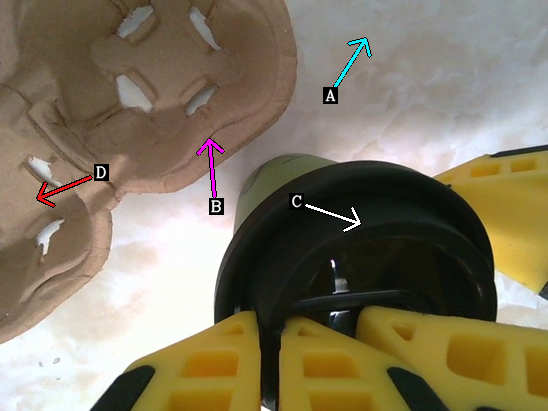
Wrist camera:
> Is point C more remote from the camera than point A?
No
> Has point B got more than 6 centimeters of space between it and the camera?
Yes
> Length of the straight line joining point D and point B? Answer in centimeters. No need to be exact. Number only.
11
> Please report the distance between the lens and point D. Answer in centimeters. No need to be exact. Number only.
18
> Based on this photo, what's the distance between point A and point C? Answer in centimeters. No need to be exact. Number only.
15
